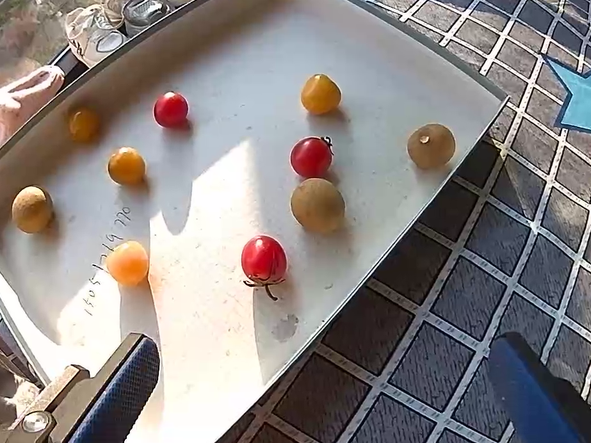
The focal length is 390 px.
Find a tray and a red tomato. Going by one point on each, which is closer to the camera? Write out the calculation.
Tray: pixel (241, 52), depth ≈ 25.7 cm
Red tomato: pixel (312, 153), depth ≈ 20.6 cm
Compare the depths: 20.6 < 25.7
Closer: red tomato
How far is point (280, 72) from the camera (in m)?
0.251
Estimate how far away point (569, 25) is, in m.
0.311
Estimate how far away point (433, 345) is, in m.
0.191
